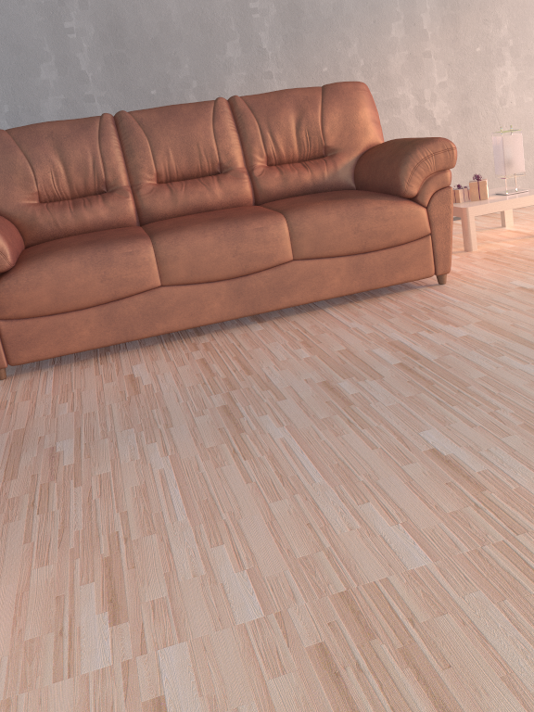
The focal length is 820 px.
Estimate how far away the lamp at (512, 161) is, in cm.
464.8
